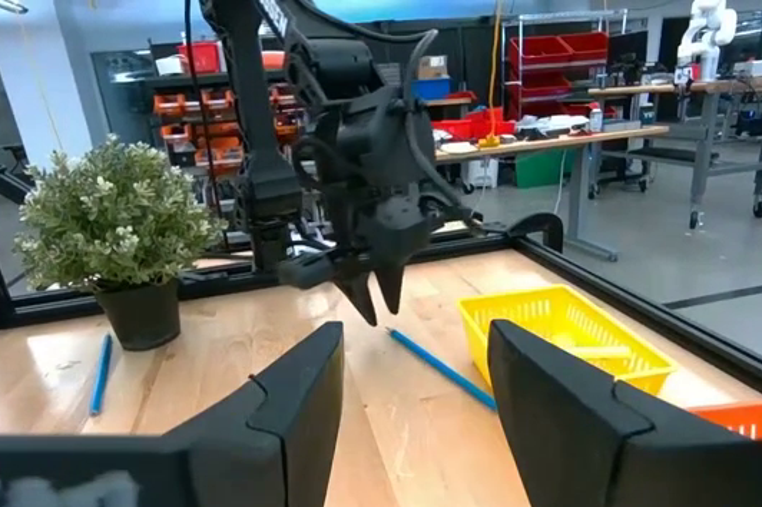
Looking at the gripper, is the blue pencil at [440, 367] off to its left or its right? right
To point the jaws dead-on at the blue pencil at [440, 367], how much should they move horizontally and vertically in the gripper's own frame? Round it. Right 5 cm and down 19 cm.
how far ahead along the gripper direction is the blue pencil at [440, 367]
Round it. Approximately 27 cm.
